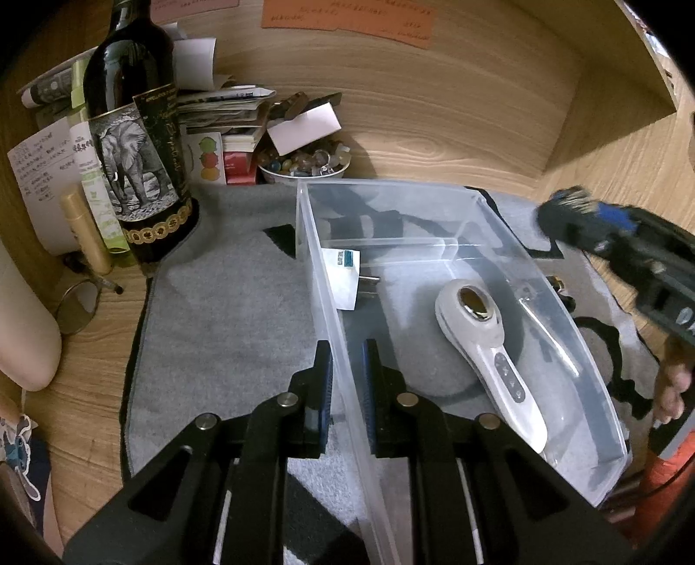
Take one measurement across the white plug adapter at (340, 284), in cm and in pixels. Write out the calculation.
True span ≈ 4.2 cm
Opposite edges: (340, 249), (340, 310)
Span in pixels = 310 - 249 = 61 px
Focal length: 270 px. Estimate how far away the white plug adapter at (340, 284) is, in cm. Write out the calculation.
Distance = focal length * true span / span in pixels = 270 * 4.2 / 61 = 18.6 cm
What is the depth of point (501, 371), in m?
0.157
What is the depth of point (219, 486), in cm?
4.8
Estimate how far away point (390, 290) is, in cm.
22.0
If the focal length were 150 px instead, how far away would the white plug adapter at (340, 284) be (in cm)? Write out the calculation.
Distance = focal length * true span / span in pixels = 150 * 4.2 / 61 = 10.3 cm
